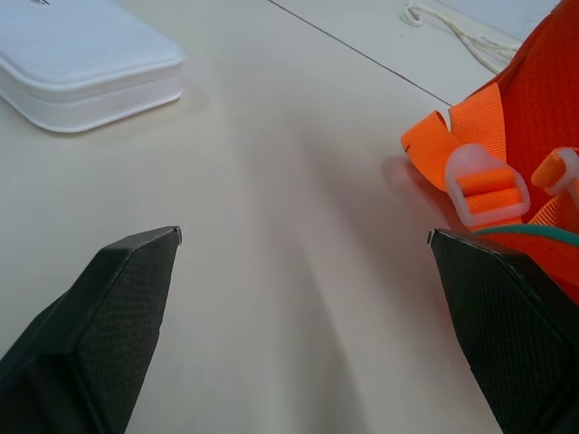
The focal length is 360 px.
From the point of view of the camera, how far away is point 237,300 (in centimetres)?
13.6

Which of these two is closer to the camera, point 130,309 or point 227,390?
point 130,309

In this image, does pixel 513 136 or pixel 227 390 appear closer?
pixel 227 390

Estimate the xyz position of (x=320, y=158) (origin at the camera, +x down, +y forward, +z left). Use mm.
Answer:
(-35, 213, -21)

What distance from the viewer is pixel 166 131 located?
19.2 cm

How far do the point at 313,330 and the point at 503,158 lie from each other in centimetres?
12.5

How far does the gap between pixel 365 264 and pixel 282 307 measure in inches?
1.88

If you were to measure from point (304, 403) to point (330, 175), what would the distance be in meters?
0.12

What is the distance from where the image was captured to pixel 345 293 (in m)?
0.15

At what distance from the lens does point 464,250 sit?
0.08 m

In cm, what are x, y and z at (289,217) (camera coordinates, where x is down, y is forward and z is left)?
(0.0, 17.4, -0.2)

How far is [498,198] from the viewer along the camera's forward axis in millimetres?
159

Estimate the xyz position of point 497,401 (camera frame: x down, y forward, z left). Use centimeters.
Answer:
(3.6, 6.9, -4.2)

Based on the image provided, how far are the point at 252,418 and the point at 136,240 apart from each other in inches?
2.66

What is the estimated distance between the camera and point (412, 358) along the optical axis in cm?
13.6

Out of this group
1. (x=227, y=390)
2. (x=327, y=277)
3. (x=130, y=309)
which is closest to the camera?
(x=130, y=309)

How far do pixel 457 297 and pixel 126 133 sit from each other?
168mm

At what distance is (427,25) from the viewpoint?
46.5 centimetres

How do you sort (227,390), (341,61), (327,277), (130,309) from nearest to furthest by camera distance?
(130,309)
(227,390)
(327,277)
(341,61)

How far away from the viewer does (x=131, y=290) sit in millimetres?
70

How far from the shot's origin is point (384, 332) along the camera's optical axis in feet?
0.46

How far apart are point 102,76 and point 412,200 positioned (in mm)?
172

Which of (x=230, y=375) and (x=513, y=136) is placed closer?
(x=230, y=375)
